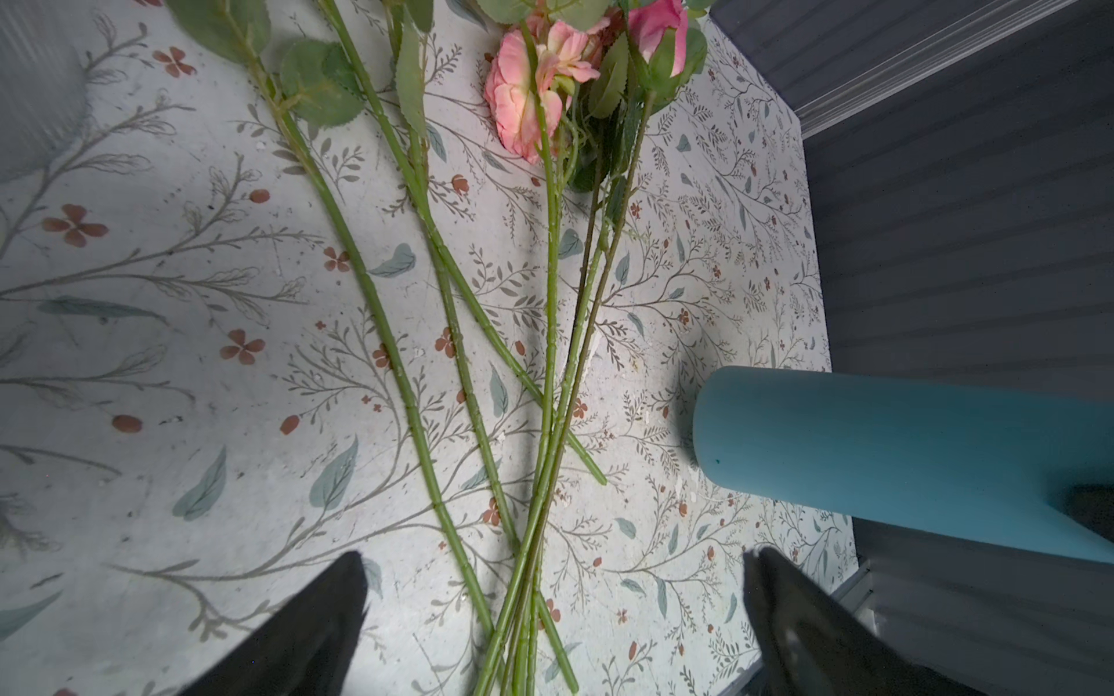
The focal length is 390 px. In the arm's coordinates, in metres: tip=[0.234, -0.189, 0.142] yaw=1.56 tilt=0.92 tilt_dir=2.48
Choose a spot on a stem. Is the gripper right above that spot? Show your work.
Stem: at (427, 218)
Spot straight below the gripper: (388, 507)
Offset right in the picture ≈ 0.003 m
Offset up in the picture ≈ 0.141 m
Picture right, in the arm's axes = (cos(yaw), sin(yaw)) = (cos(1.56), sin(1.56)) = (0.011, 1.000)
Picture up, in the arm's axes = (-sin(yaw), cos(yaw)) = (-1.000, 0.011)
Move = offset right × picture right + offset up × picture up = 0.003 × (0.011, 1.000) + 0.141 × (-1.000, 0.011) = (-0.141, 0.005) m
Goal = tip + move = (0.234, -0.189) + (-0.141, 0.005) = (0.093, -0.184) m
Distance to move = √((-0.141)² + 0.005²) = 0.141 m
Lined up (within 0.02 m)? 0.141 ≥ 0.02, so no
